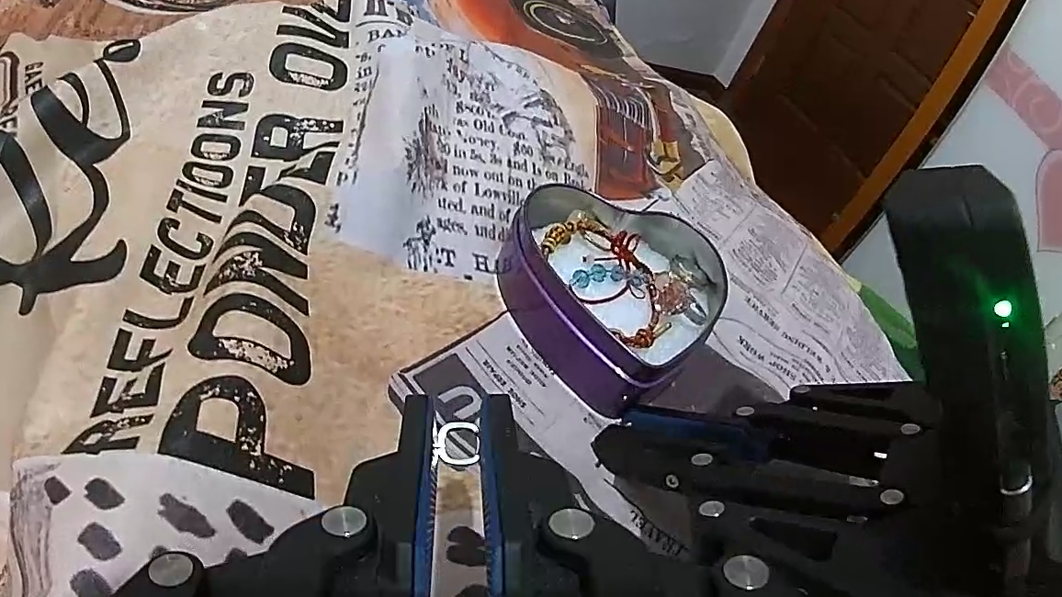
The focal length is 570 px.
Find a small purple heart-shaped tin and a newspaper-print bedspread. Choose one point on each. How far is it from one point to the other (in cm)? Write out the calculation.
Small purple heart-shaped tin: pixel (580, 348), depth ≈ 20.7 cm
Newspaper-print bedspread: pixel (120, 282), depth ≈ 15.8 cm
Offset across the image ≈ 15.6 cm
Depth offset = 20.7 - 15.8 = 4.9 cm
Distance = √(offset across the image² + depth offset²) = √(15.6² + 4.9²) = 16.4 cm
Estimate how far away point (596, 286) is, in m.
0.227
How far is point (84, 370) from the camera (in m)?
0.132
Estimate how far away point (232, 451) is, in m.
0.122
